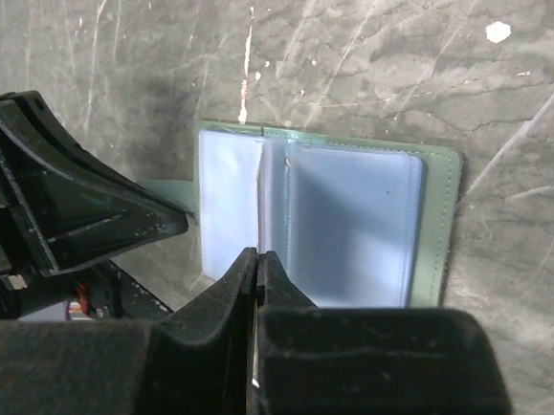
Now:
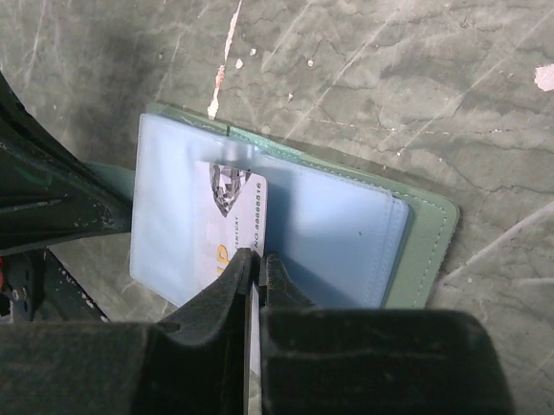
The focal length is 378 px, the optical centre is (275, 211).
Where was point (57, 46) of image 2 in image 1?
[108, 95]
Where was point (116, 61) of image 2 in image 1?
[158, 96]
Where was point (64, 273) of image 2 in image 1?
[138, 286]
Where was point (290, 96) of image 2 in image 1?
[302, 92]
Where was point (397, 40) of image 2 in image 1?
[377, 30]
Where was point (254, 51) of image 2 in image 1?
[267, 63]
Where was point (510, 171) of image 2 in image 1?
[484, 111]
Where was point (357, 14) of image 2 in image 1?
[343, 17]
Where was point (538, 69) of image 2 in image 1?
[487, 27]
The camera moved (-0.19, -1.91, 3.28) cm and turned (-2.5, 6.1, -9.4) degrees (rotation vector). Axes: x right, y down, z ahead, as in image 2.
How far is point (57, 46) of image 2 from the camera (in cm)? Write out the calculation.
Match in image 1: (108, 95)
Lens distortion: small
Without the rotation = (108, 95) rotated by (2.5, -6.1, 9.4) degrees = (79, 39)
Shift in x = 79 - 57 = 22 px
Pixels from centre = 79 - 275 = -196 px
Depth = (focal length * move right - pixels from centre * move ahead) / shift = (378 * (-0.19) - (-196) * 3.28) / 22 = (-71.82 - (-642.88)) / 22 = 571.06 / 22 = 26.0 cm
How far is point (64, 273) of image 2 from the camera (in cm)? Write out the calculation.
Match in image 1: (138, 286)
Lens distortion: small
Without the rotation = (138, 286) rotated by (2.5, -6.1, 9.4) degrees = (82, 245)
Shift in y = 245 - 273 = -28 px
Pixels from centre = 245 - 211 = 34 px
Depth = (focal length * move down - pixels from centre * move ahead) / shift = (378 * (-1.91) - 34 * 3.28) / (-28) = (-721.98 - 111.52) / (-28) = -833.5 / (-28) = 29.8 cm
